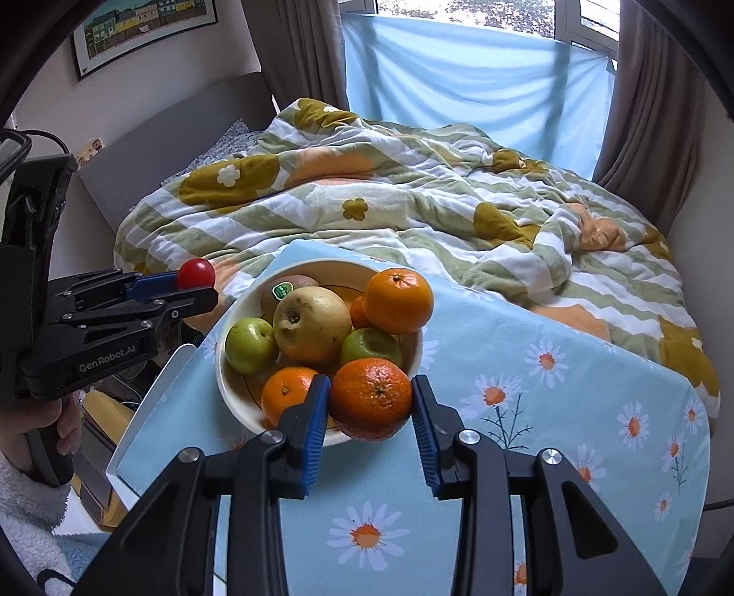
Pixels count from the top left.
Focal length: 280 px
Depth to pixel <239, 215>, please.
68.4 cm or so.
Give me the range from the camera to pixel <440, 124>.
114.9 cm.
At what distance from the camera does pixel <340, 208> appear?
I'd estimate 67.6 cm.
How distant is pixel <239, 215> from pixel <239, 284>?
Around 22.6 cm, point to point.
